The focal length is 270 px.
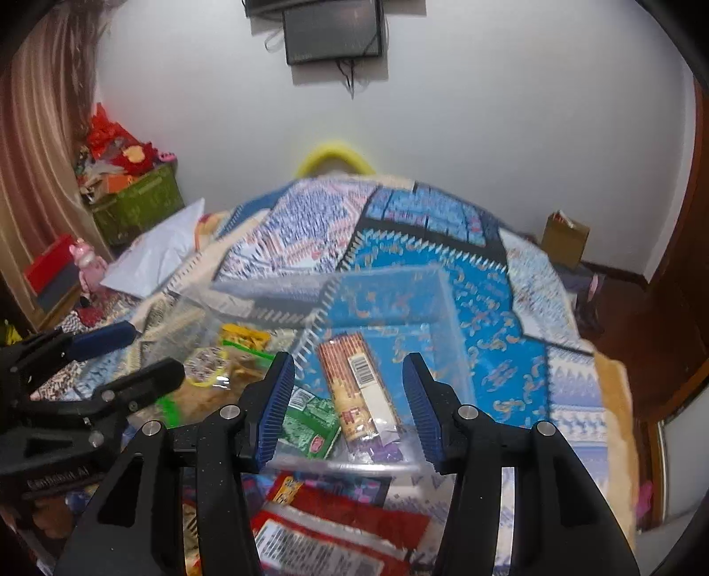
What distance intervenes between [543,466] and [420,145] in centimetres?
123.4

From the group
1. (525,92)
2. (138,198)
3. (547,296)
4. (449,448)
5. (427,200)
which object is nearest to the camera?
(449,448)

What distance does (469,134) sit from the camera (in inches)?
37.03

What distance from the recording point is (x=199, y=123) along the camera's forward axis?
1.100m

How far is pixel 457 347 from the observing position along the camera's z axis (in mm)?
168

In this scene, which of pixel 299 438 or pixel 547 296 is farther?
pixel 547 296

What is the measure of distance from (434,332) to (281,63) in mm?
1271

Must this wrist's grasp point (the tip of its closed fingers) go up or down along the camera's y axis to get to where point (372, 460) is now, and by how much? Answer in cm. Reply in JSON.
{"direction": "down", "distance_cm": 8.8}

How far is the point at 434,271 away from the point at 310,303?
147 mm

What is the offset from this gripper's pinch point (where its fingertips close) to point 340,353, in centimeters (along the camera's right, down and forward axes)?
(-0.7, 1.5, 10.6)

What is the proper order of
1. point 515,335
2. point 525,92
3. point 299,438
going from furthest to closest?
point 525,92, point 515,335, point 299,438

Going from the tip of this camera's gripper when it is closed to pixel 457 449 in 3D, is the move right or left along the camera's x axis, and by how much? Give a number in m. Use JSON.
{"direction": "right", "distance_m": 0.030}

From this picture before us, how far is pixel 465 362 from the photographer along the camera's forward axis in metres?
0.158

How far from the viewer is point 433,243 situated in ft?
1.203

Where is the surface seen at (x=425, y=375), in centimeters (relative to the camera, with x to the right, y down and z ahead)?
(2.9, 3.0, 9.5)

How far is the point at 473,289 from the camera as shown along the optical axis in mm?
308

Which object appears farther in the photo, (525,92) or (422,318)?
(525,92)

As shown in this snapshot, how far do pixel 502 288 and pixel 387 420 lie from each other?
9.38 inches

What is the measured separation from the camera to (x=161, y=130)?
3.688 ft

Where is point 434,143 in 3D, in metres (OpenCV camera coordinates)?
(0.377, -0.648, 1.015)

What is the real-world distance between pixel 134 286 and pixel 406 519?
87.4 cm

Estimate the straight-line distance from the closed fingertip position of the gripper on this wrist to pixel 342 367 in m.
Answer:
0.098

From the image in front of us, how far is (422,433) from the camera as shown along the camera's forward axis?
0.080 m

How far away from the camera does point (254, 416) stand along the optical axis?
75mm

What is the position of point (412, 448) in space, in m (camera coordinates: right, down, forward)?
(0.051, 0.118, 0.183)

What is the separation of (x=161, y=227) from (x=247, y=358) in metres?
0.851

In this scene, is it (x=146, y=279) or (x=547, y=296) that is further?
(x=146, y=279)
